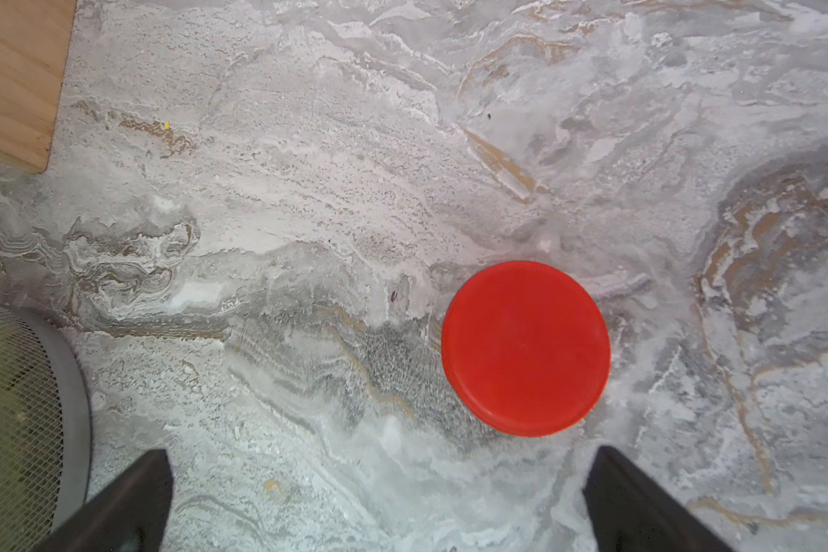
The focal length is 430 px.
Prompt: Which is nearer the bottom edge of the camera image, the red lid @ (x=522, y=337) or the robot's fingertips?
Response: The robot's fingertips.

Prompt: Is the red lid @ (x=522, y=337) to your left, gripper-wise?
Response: No.

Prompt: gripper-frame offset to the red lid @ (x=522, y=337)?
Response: Right 60 mm, down 26 mm, forward 76 mm.

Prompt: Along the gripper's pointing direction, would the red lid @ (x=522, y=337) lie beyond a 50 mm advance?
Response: Yes.

